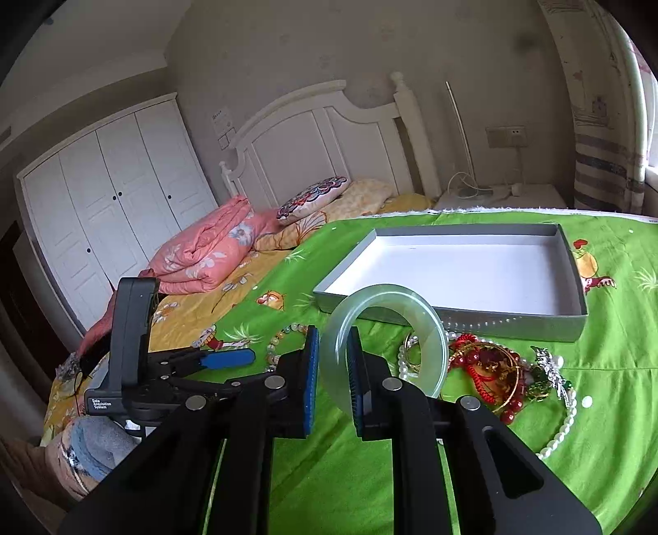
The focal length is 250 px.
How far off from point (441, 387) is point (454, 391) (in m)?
0.061

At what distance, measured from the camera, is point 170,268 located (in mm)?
1067

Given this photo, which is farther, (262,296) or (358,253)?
(262,296)

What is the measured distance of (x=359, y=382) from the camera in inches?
3.16

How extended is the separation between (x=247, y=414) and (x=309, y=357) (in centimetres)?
3.6

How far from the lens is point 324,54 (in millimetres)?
907

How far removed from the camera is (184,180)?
1.930 metres

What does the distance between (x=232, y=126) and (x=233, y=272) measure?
1.185 m

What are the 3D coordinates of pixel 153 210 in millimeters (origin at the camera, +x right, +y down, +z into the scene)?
(-1529, -529, 1748)

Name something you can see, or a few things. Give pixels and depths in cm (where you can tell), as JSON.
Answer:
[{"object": "pale green jade bangle", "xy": [387, 294]}, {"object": "grey box", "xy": [494, 325], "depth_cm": 17.7}]

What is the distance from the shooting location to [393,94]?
0.838 m

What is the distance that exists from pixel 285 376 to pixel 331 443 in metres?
0.126

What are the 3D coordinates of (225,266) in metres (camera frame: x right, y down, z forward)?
(-0.470, -0.025, 1.061)

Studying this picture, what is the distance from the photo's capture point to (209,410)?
6.2 cm

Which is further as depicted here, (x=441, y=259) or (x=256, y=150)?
(x=256, y=150)

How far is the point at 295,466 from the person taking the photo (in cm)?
15.1

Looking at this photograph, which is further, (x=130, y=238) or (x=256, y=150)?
(x=130, y=238)

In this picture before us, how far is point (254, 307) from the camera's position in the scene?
15.09 inches
